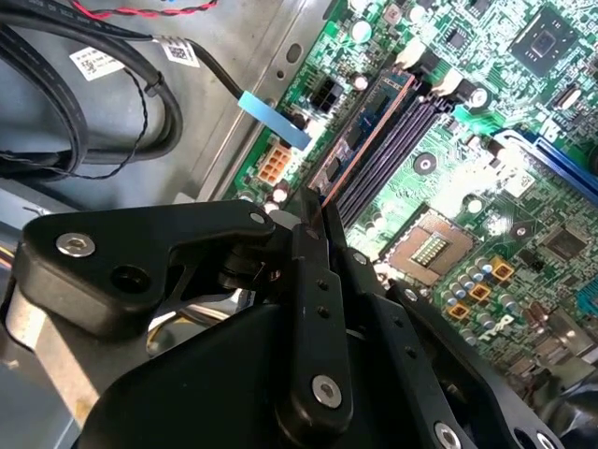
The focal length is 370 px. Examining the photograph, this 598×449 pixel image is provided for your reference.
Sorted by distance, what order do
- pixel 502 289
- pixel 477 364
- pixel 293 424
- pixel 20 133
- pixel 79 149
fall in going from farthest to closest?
pixel 502 289 → pixel 20 133 → pixel 79 149 → pixel 477 364 → pixel 293 424

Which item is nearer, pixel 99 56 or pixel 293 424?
pixel 293 424

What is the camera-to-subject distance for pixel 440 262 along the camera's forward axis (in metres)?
0.221

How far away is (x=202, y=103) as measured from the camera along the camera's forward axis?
0.627ft

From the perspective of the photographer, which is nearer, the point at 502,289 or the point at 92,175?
the point at 92,175

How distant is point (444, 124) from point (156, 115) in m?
0.148

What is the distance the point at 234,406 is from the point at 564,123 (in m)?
0.206

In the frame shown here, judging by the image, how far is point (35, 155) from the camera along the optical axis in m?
0.176

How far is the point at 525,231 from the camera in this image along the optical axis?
0.214 metres

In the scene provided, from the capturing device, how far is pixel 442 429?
6.4cm

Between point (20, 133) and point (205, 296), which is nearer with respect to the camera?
point (205, 296)

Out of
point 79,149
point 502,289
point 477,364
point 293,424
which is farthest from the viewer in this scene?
point 502,289

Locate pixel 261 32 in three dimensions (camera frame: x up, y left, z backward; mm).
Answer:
(92, 18, -176)

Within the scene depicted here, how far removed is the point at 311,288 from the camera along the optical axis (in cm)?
8.7

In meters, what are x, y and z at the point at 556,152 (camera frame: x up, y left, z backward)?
(0.035, -0.127, -0.180)

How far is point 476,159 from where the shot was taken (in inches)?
7.56

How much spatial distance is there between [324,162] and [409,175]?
4.9cm

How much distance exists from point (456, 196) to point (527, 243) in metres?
0.058

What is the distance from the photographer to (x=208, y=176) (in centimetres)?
20.7

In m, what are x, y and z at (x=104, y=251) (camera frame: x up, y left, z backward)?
(-0.005, 0.037, -0.070)

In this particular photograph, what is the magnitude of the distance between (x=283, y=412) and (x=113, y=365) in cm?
3.0

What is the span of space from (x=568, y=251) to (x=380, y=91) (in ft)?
0.503

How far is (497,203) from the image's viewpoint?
0.205m
